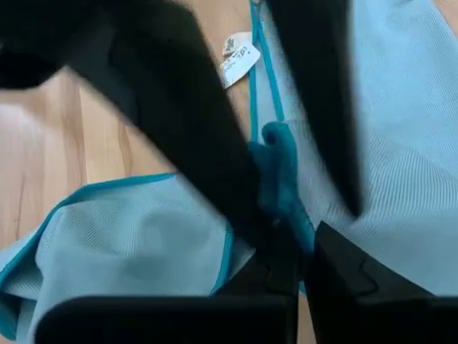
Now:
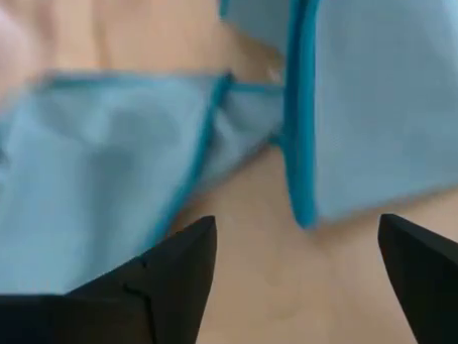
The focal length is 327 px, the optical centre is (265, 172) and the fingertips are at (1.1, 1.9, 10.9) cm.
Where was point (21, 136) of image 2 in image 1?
[54, 252]
